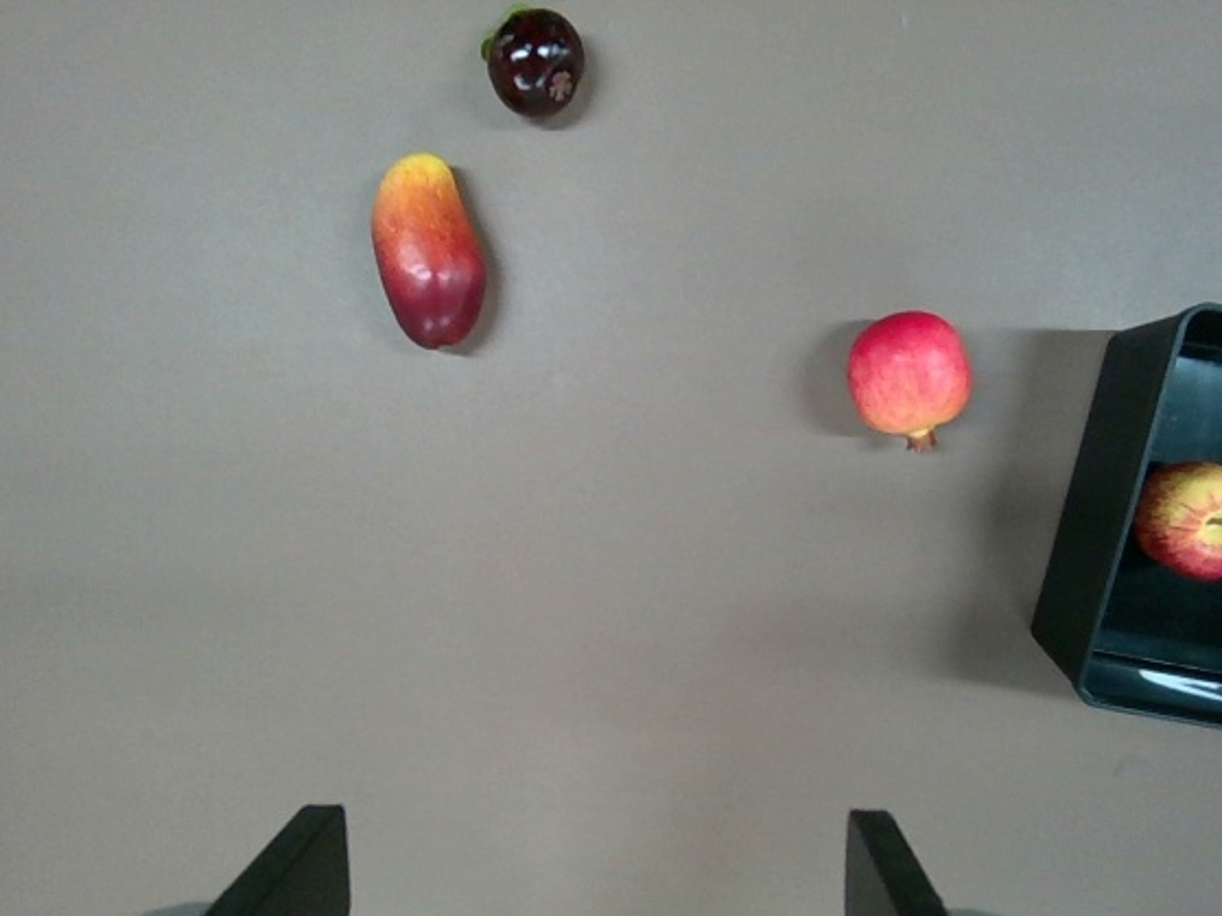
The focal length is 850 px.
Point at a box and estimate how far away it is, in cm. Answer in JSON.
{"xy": [1083, 527], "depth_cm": 55.0}
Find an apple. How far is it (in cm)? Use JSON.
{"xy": [1205, 521], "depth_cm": 52.2}
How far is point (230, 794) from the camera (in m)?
0.68
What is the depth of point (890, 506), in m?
0.60
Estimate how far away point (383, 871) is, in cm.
68.0
